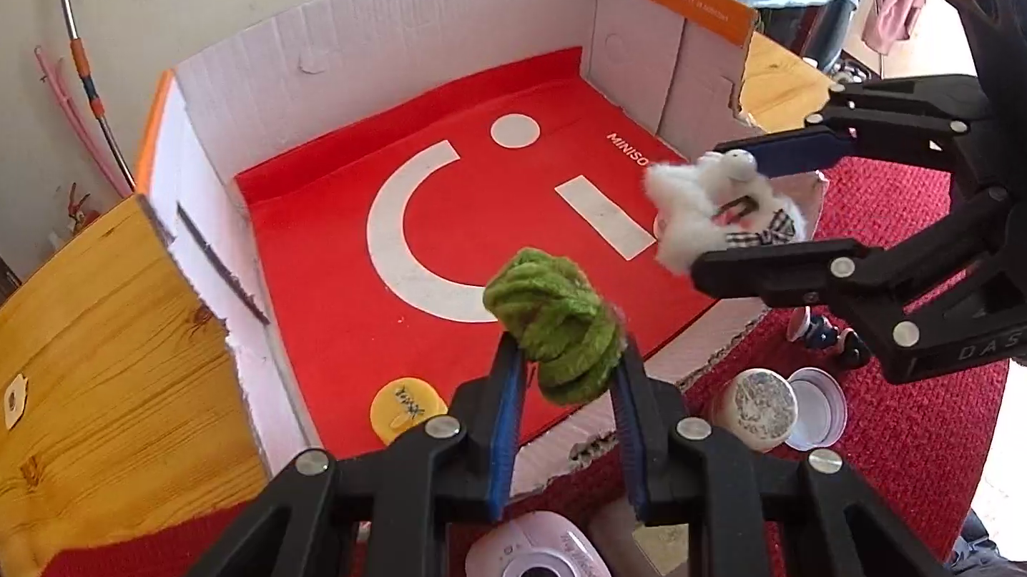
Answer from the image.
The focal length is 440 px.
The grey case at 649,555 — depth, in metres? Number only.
0.123
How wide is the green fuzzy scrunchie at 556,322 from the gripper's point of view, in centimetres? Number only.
2.3
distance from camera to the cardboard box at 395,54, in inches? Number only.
9.0
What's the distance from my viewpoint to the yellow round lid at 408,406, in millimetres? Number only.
148
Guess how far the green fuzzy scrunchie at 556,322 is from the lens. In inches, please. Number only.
4.0
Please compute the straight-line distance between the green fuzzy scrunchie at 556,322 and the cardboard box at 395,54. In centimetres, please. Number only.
20.5
